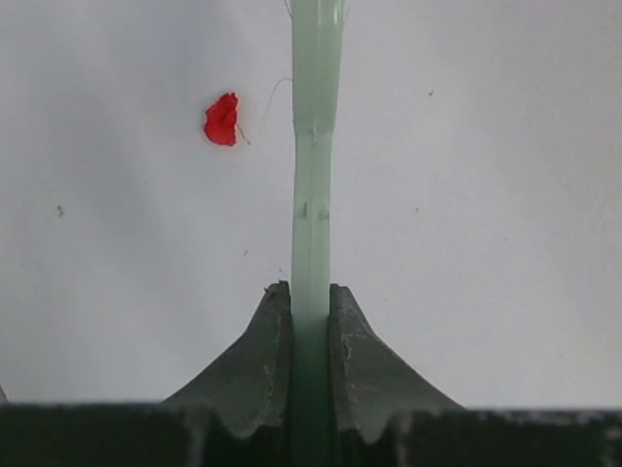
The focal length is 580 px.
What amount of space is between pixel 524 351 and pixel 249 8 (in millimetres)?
275

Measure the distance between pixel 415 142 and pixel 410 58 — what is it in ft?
0.17

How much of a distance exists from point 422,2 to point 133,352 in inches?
11.71

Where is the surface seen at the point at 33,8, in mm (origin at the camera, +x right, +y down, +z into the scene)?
(-188, -153, 391)

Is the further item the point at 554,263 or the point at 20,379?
the point at 20,379

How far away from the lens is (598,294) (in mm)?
348

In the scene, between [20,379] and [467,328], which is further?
[20,379]

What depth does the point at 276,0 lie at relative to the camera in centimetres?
36.3

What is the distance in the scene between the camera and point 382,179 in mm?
363

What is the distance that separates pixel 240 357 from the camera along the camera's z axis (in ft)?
0.32

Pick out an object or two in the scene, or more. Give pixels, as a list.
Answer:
- thin pale green sweeping board [319,78]

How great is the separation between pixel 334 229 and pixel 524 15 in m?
0.17

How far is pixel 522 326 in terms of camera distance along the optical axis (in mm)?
357

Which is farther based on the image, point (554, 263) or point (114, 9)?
point (114, 9)

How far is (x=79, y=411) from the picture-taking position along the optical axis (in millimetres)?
36

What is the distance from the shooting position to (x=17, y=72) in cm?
39.8

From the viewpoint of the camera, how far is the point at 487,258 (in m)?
0.36

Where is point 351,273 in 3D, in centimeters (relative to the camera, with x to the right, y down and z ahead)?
(2.6, 2.5, 37.2)
